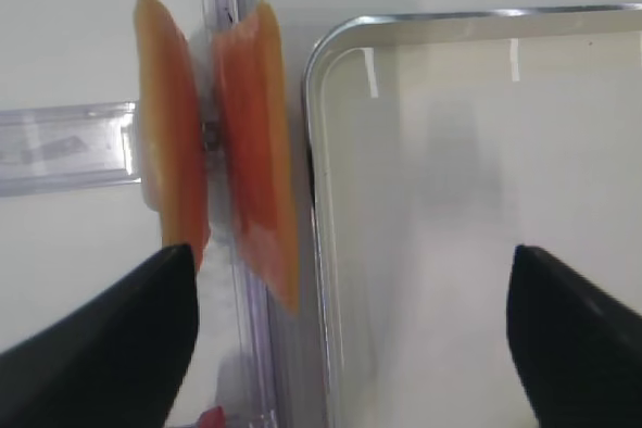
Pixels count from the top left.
L/R of the tray at 471,135 w.r.t. gripper = Right.
the red tomato slice at 250,72 side relative to gripper (left/right) = Left.
the tray at 471,135 ahead of fingertips along the gripper's axis = 14.1 cm.
